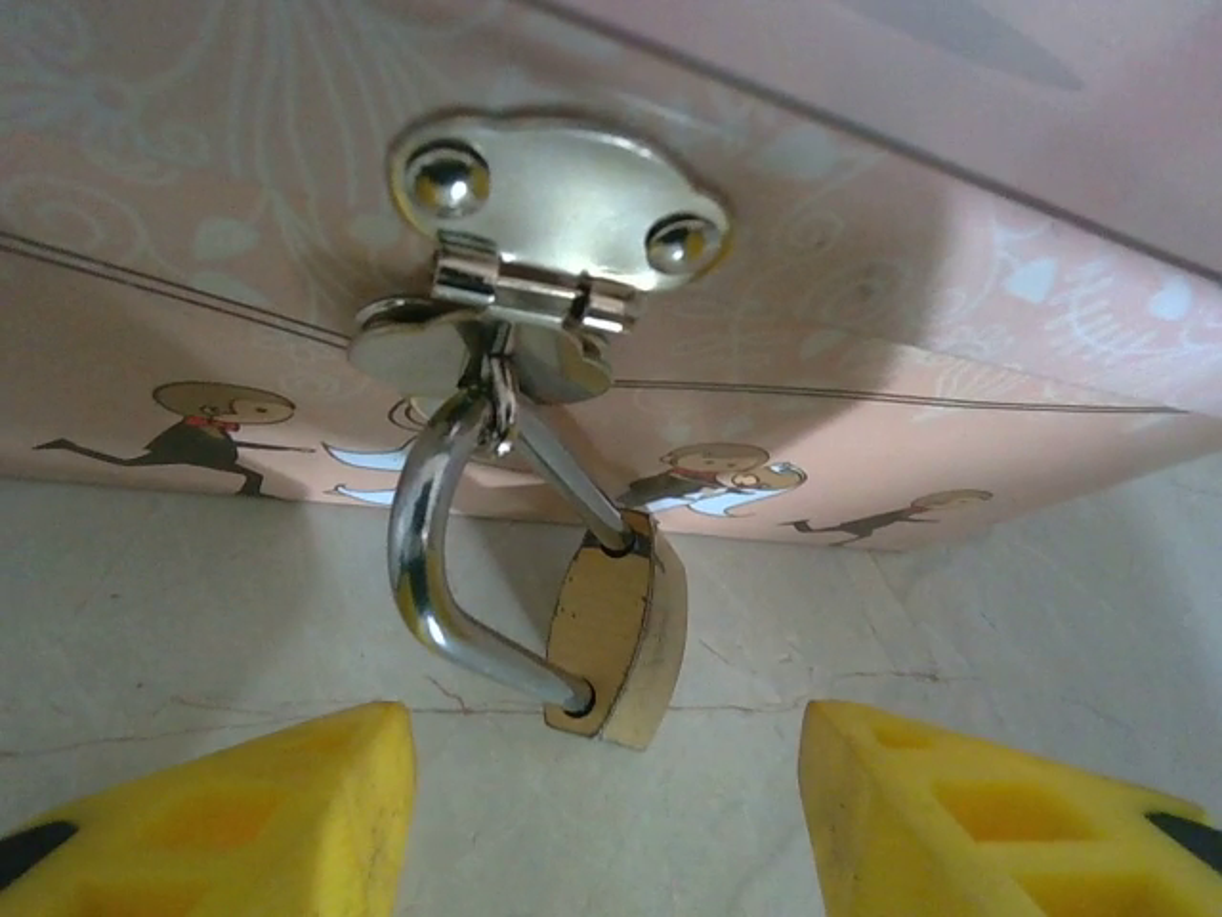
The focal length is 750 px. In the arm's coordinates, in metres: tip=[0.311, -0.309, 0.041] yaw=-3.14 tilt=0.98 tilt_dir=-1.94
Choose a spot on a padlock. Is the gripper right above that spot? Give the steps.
Padlock: at (615, 640)
Spot straight below the gripper: (580, 748)
Error right in the image ≈ 0.002 m
Error up in the image ≈ 0.013 m
Image right, in the arm's axes = (cos(yaw), sin(yaw)) = (cos(-3.14), sin(-3.14)) = (-1.000, -0.002)
Image up, in the arm's axes = (-sin(yaw), cos(yaw)) = (0.002, -1.000)
Move = error right * image right + error up * image up = 0.002 * (-1.000, -0.002) + 0.013 * (0.002, -1.000) = (-0.002, -0.013) m
Target = tip + move = (0.311, -0.309) + (-0.002, -0.013) = (0.309, -0.322) m
Distance to move = sqrt((-0.002)^2 + (-0.013)^2) = 0.013 m
Lined up (within 0.02 m)? 0.013 < 0.02, so yes
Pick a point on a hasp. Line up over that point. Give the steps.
Hasp: at (554, 211)
Spot straight below the gripper: (580, 748)
Error right in the image ≈ -0.032 m
Error up in the image ≈ 0.028 m
Image right, in the arm's axes = (cos(yaw), sin(yaw)) = (cos(-3.14), sin(-3.14)) = (-1.000, -0.002)
Image up, in the arm's axes = (-sin(yaw), cos(yaw)) = (0.002, -1.000)
Move = error right * image right + error up * image up = -0.032 * (-1.000, -0.002) + 0.028 * (0.002, -1.000) = (0.032, -0.028) m
Target = tip + move = (0.311, -0.309) + (0.032, -0.028) = (0.343, -0.337) m
Distance to move = sqrt(0.032^2 + (-0.028)^2) = 0.043 m
Already lined up (within 0.02 m)? 0.043 >= 0.02, so no
